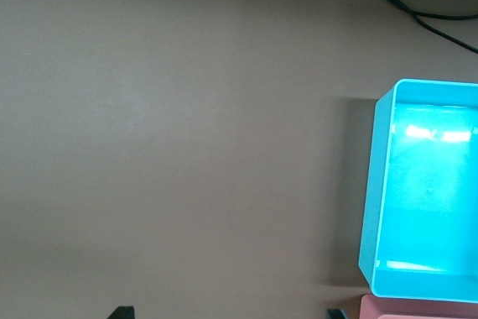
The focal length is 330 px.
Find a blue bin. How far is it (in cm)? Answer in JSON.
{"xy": [441, 240], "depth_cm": 57.7}
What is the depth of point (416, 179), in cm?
56.6
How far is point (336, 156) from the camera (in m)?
0.56
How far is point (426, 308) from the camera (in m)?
0.52
